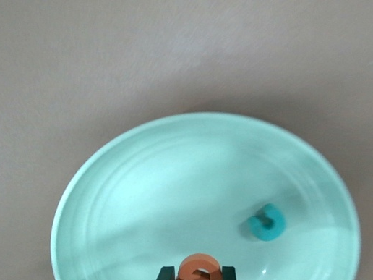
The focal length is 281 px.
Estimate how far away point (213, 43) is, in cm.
16.4
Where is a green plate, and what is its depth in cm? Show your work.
Location: (126, 189)
Edges: (56, 210), (357, 220)
Apparent span = √((357 - 56)² + (220 - 210)²) = 301 px
Real span ≈ 18.3 cm
Distance = focal length · real span / apparent span = 281 · 18.3 / 301 = 17.1 cm
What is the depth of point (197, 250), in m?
0.196
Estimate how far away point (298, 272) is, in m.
0.203
